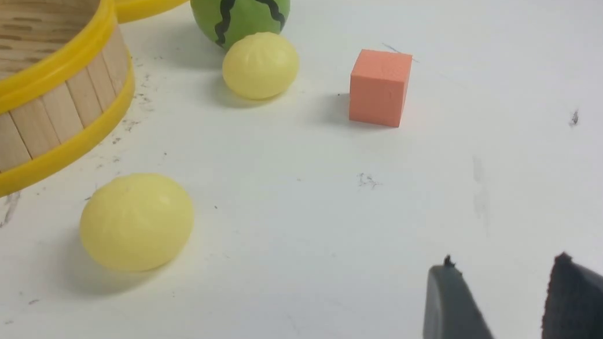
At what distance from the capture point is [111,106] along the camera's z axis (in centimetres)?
34.5

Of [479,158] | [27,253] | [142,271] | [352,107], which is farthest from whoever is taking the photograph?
[352,107]

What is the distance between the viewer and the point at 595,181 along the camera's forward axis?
0.30 m

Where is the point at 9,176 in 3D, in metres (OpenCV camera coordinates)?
(-0.171, 0.004, 0.308)

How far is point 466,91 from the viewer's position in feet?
1.21

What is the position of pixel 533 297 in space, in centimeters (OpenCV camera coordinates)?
(10.9, 6.0, 24.7)

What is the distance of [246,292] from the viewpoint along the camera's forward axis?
256 mm

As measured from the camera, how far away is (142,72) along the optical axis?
402 mm

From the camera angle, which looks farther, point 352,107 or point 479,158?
point 352,107

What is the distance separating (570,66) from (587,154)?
0.10 meters

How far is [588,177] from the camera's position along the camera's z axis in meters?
0.30

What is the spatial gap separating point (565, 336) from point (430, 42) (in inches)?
13.61

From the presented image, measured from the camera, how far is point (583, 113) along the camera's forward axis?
34.8 cm

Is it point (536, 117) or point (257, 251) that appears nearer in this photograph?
point (257, 251)

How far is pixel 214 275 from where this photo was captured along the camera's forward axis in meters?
0.26

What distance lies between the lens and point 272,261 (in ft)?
0.88

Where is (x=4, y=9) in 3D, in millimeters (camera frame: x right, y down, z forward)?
(-236, -128, 421)

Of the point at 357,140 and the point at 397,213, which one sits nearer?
the point at 397,213

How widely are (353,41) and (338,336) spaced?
0.855 ft

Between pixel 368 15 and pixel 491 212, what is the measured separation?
0.773ft

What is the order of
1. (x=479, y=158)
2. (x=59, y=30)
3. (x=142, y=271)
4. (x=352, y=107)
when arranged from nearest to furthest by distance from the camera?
(x=142, y=271) → (x=479, y=158) → (x=352, y=107) → (x=59, y=30)

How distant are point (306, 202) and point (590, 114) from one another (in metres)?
0.20

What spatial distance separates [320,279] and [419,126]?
0.14 metres
